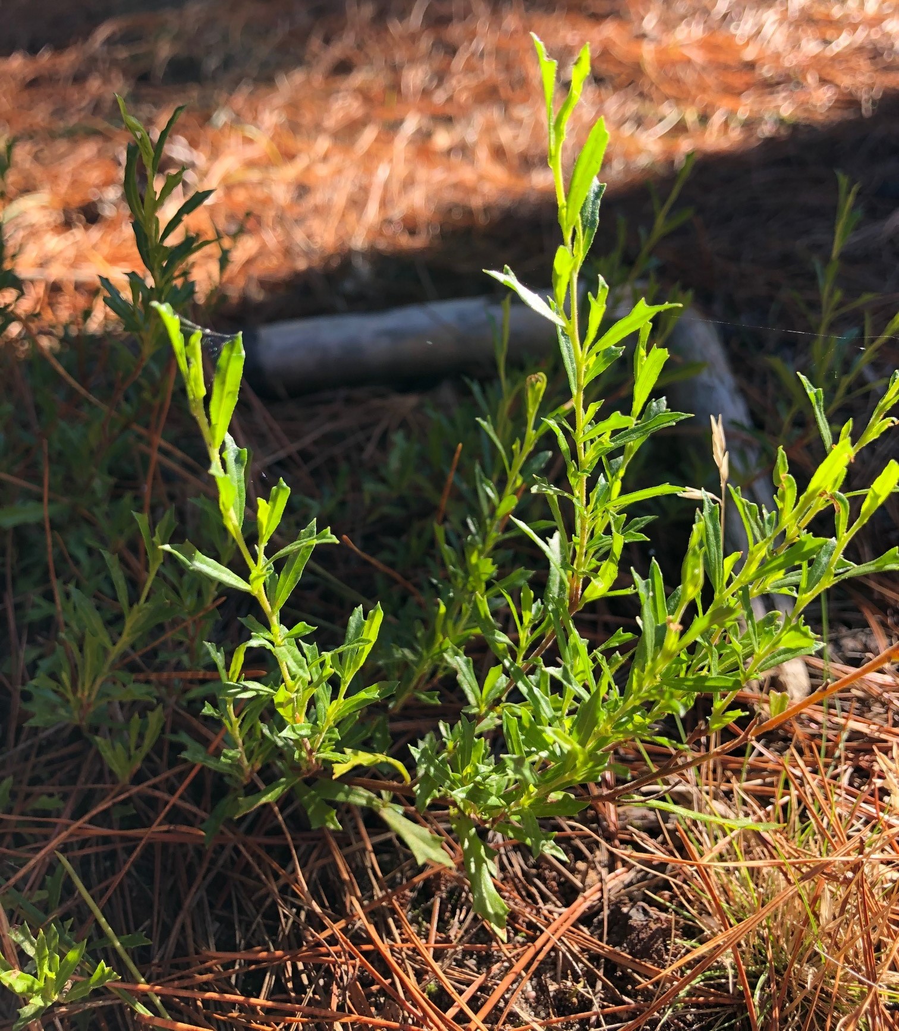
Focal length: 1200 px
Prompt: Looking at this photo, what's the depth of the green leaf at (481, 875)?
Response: Approximately 16.3 inches.

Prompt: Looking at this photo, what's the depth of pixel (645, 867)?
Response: Approximately 18.2 inches.

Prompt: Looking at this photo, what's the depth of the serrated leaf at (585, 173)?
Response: Approximately 12.7 inches.

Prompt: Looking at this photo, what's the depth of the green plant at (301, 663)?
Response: Approximately 15.4 inches.

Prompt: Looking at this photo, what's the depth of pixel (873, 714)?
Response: Approximately 19.9 inches.

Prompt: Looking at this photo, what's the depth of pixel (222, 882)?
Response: Approximately 18.6 inches.

